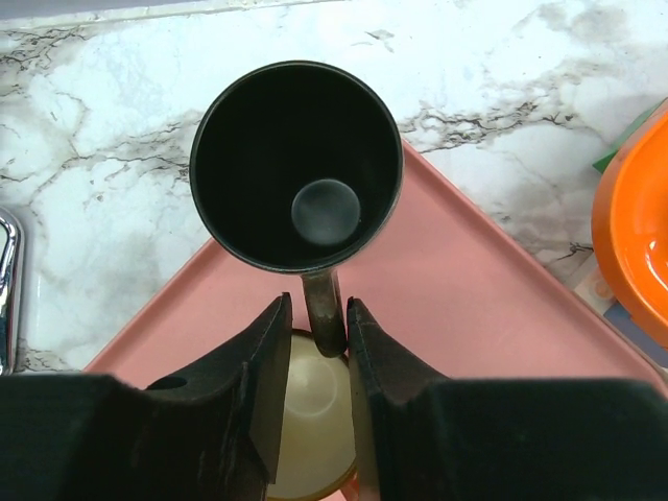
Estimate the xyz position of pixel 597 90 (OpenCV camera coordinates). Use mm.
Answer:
(133, -84, 206)

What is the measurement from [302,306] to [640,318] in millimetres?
143

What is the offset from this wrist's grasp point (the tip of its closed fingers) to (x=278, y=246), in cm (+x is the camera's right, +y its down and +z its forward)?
(-1.4, -2.2, -0.5)

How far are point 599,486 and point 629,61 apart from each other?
0.248 metres

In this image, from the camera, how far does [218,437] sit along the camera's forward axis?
0.058 metres

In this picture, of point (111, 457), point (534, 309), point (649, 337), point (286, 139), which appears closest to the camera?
point (111, 457)

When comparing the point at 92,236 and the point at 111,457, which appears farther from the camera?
the point at 92,236

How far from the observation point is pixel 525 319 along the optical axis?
0.197 m

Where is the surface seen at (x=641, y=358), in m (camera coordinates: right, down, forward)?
(0.137, 0.046, 0.182)

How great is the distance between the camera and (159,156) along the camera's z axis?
225mm

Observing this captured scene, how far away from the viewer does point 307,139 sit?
14.6 centimetres

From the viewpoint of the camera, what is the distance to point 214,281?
0.698ft

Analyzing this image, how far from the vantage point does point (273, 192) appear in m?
0.155

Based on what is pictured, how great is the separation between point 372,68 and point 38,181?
7.81 inches

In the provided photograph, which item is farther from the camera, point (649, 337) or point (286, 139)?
point (649, 337)

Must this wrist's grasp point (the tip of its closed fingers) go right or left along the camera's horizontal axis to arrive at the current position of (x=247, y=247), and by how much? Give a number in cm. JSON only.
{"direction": "left", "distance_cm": 2.1}

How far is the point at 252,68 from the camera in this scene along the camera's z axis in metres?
0.224

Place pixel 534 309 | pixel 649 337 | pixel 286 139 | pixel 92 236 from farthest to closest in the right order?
pixel 92 236, pixel 534 309, pixel 649 337, pixel 286 139

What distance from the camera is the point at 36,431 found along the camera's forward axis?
0.104 ft

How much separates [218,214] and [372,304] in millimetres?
102

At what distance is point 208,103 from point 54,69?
0.097m

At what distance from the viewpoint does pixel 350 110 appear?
0.430ft

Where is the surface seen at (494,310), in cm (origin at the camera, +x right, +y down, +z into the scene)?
(7.7, 2.7, 19.9)

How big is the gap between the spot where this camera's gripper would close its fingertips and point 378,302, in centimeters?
6.2

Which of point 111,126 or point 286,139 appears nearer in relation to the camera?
point 286,139

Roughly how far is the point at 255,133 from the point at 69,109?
165 millimetres

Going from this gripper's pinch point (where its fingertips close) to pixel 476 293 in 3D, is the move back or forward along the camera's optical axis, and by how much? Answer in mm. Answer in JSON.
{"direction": "forward", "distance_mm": 51}
